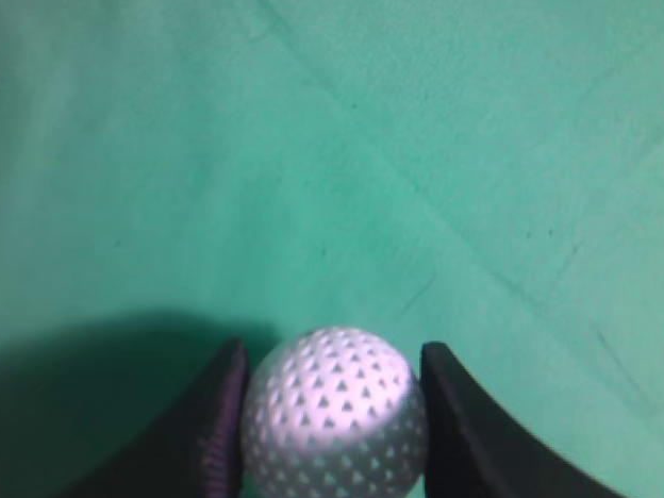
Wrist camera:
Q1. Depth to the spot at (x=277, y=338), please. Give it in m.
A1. 0.185 meters

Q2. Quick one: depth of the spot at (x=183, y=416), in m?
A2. 0.085 meters

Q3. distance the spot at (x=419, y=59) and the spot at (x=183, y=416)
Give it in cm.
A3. 16.9 centimeters

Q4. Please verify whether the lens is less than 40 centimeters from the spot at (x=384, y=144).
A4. yep

